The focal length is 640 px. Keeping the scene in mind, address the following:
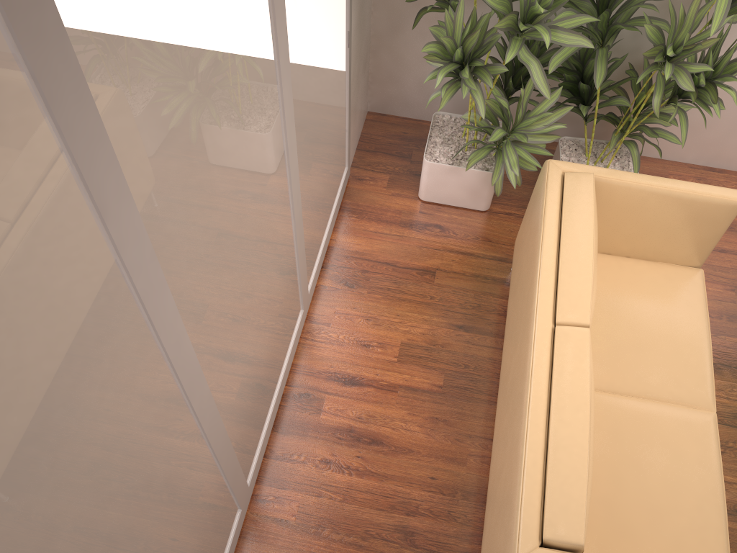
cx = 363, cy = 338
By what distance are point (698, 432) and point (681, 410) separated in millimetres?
111

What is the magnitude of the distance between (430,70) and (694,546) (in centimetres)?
289

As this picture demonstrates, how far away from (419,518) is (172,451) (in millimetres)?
1388

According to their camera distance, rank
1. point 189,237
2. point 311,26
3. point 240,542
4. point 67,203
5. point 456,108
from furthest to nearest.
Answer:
point 456,108
point 240,542
point 311,26
point 189,237
point 67,203

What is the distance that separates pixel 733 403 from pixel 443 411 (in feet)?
4.67

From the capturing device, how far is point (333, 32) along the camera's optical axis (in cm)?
267

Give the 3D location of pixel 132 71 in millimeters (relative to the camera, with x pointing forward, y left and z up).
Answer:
(1134, 412, 476)

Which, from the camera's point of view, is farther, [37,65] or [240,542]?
[240,542]

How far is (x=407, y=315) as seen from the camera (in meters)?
3.31

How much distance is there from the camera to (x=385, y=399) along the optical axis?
3.06m

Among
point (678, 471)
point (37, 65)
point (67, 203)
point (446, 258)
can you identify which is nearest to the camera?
point (37, 65)

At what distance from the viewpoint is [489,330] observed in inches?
129

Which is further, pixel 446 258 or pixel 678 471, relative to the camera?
pixel 446 258

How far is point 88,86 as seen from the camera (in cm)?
101

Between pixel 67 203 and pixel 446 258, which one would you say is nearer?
pixel 67 203

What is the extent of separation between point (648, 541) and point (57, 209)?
2231mm

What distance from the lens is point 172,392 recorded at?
1.62m

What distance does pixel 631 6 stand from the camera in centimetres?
277

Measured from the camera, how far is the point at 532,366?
7.42 ft

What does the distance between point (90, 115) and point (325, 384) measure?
2.17 metres

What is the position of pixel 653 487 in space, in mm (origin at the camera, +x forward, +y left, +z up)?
(2426, -1104, -568)

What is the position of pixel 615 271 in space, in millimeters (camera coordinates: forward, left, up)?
(2984, -1183, 315)

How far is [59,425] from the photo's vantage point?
1.12 metres
